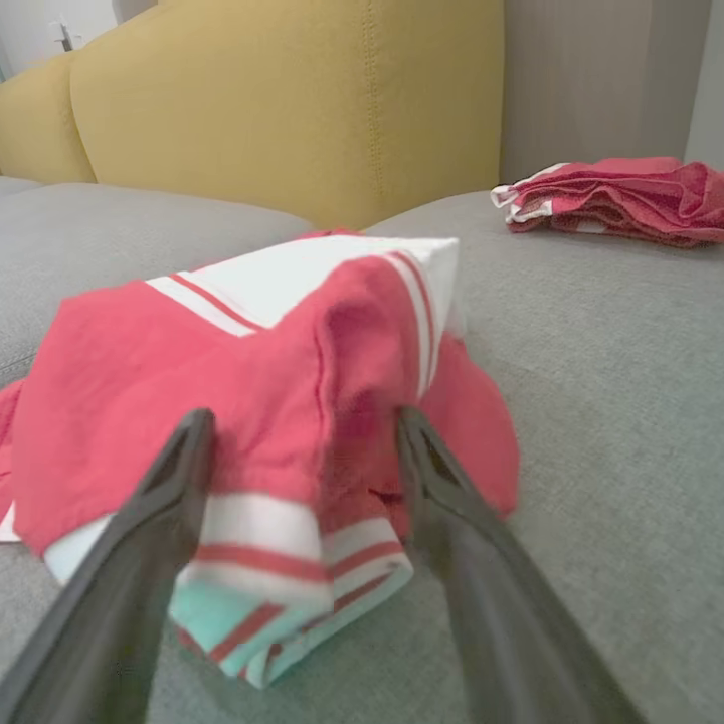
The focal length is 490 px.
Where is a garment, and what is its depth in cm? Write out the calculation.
Position in the image: (652, 199)
Edges: (639, 238), (647, 158)
Size in the image = √((647 - 639)² + (238 - 158)²) = 80 px
Real size ≈ 5.3 cm
Distance from the camera = focal length × real size / size in the image = 490 × 5.3 / 80 = 32.5 cm
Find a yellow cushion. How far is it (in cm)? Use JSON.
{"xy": [26, 112], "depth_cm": 157.0}
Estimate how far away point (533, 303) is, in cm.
27.7
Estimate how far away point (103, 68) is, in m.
1.097
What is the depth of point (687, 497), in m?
0.161
